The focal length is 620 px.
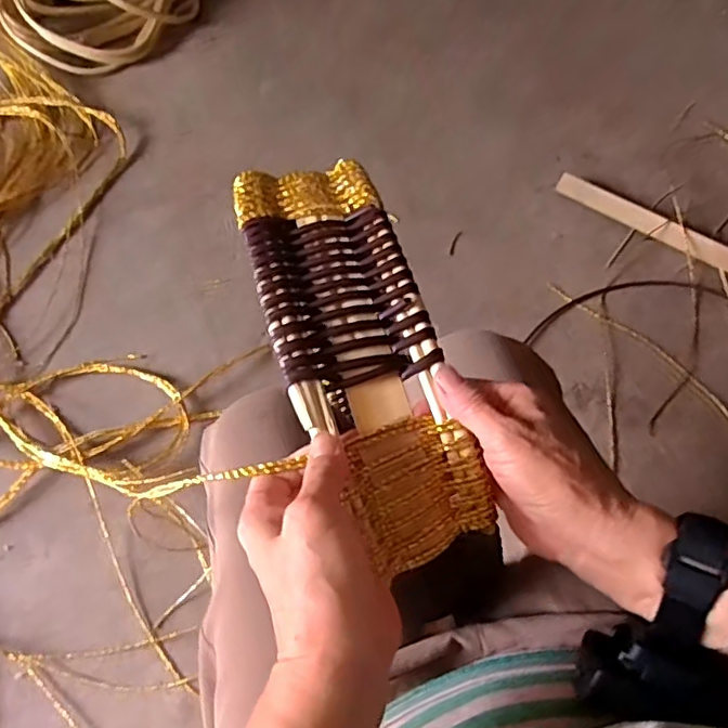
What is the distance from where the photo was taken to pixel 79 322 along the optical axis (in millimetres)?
1073

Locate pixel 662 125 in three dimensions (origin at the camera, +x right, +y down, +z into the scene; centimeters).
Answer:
(67.0, -53.6, 140.0)

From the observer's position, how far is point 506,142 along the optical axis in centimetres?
134.7

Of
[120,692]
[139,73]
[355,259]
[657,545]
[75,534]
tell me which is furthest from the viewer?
[139,73]

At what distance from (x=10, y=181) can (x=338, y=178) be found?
40.42 inches

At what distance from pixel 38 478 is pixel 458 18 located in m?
1.420

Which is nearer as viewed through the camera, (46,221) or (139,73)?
(46,221)

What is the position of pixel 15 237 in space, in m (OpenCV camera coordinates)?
(-0.650, -0.236, 1.164)

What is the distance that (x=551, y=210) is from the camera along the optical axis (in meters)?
1.253

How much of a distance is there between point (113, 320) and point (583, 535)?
3.133 ft

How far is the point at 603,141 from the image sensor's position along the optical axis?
1.294 meters

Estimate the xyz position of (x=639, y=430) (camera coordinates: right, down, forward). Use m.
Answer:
(0.430, 0.104, 0.973)

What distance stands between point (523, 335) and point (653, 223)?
341mm

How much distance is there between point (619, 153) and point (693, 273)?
30.5 cm

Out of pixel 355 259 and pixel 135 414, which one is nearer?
pixel 355 259

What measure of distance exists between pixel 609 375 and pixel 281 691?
888 mm

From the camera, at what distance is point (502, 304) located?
3.602 ft

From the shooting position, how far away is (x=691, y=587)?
288 mm

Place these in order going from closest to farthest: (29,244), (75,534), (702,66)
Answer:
(75,534), (29,244), (702,66)

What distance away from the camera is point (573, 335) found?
1.066 m

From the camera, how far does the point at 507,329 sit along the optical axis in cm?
108.2

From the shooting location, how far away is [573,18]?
164.0cm

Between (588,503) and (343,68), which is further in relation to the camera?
(343,68)
